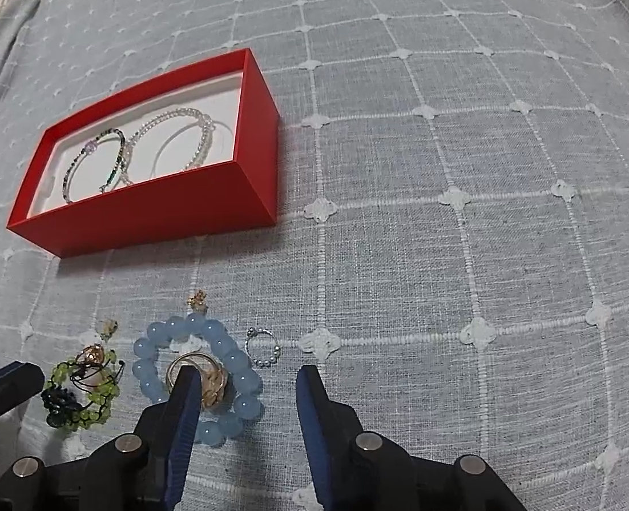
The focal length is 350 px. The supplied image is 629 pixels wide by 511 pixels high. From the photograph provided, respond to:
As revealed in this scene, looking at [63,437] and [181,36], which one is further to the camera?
[181,36]

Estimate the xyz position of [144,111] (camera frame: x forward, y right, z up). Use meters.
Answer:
(0.201, -0.109, 0.100)

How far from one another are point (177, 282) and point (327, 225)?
0.292 feet

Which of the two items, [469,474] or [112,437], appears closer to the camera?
[469,474]

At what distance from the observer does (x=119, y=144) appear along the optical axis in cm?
19.6

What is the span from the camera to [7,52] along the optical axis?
1.663 ft

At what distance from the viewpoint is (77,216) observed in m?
0.17

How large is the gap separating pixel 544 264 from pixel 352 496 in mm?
144

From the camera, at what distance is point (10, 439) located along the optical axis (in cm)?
15.4

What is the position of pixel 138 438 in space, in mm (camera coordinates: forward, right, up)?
(66, -40, -43)

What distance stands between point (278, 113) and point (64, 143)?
0.17 meters

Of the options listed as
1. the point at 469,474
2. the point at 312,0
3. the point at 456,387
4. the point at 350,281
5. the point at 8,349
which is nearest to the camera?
the point at 469,474

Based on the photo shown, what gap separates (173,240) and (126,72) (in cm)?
27.2

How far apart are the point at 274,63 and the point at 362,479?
0.29 metres

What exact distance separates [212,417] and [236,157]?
0.390 feet

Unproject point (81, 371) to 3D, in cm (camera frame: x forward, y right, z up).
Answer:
(16.9, -13.9, -7.0)

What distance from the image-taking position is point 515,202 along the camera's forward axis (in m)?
0.17

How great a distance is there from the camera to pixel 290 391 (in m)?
0.15

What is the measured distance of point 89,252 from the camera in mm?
212

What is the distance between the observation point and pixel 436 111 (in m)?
0.20

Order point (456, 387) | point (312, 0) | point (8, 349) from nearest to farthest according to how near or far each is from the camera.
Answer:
point (456, 387) → point (8, 349) → point (312, 0)

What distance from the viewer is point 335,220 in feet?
0.60

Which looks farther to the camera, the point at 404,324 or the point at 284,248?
the point at 284,248
